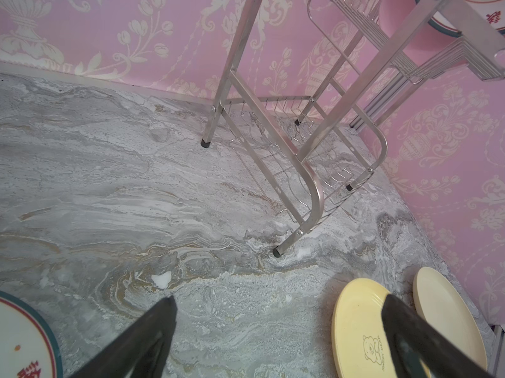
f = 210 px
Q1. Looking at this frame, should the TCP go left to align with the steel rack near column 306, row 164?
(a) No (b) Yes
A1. a

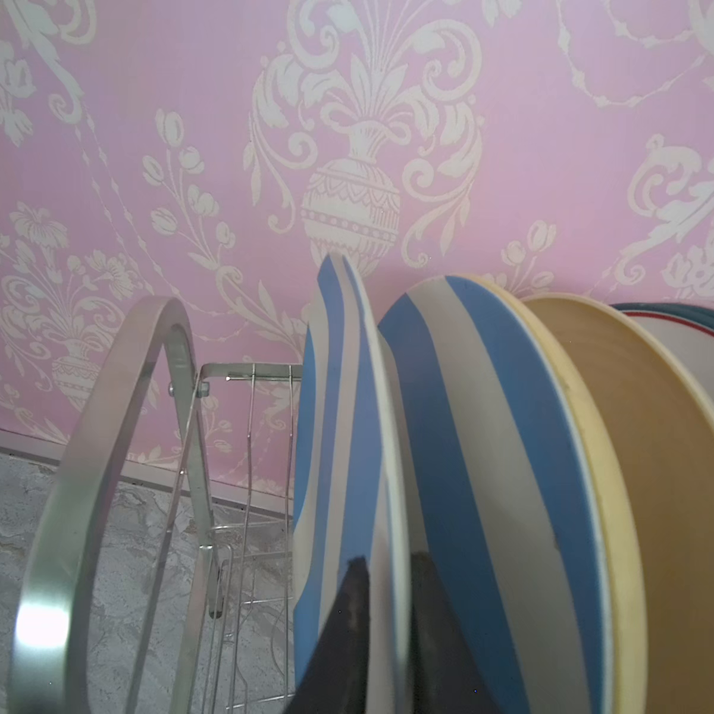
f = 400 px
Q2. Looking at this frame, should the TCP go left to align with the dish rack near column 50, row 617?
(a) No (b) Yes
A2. b

